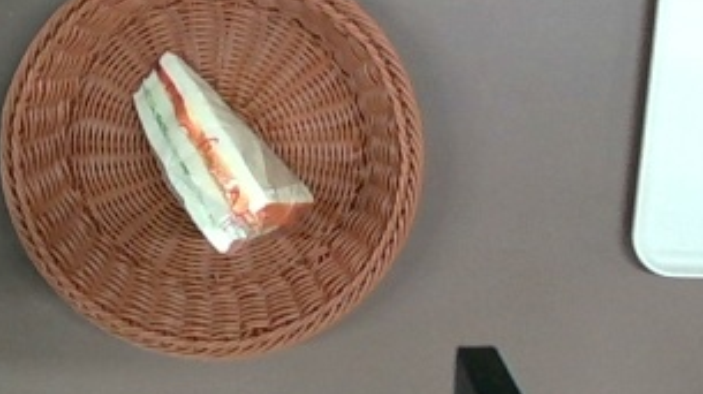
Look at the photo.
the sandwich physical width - 0.07 m
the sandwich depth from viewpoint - 0.58 m
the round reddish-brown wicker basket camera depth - 0.66 m
